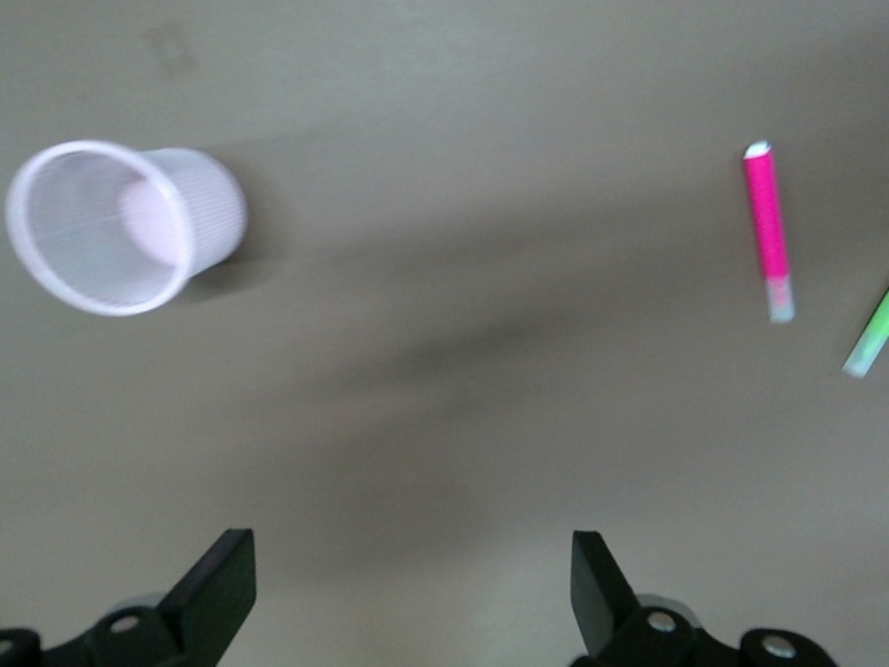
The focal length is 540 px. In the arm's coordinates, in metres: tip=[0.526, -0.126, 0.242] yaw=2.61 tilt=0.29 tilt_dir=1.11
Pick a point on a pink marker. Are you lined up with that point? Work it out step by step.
Pink marker: at (757, 159)
Going straight down, the gripper lands at: (426, 299)
Offset right in the image ~ 0.227 m
Offset up in the image ~ 0.095 m
Image right, in the arm's axes = (cos(yaw), sin(yaw)) = (cos(2.61), sin(2.61)) = (-0.862, 0.507)
Image up, in the arm's axes = (-sin(yaw), cos(yaw)) = (-0.507, -0.862)
Move = offset right * image right + offset up * image up = 0.227 * (-0.862, 0.507) + 0.095 * (-0.507, -0.862) = (-0.244, 0.033) m
New position = tip + move = (0.526, -0.126) + (-0.244, 0.033) = (0.282, -0.093) m
Length of the move = sqrt((-0.244)**2 + 0.033**2) = 0.246 m
Lined up (within 0.02 m)? 0.246 >= 0.02, so no
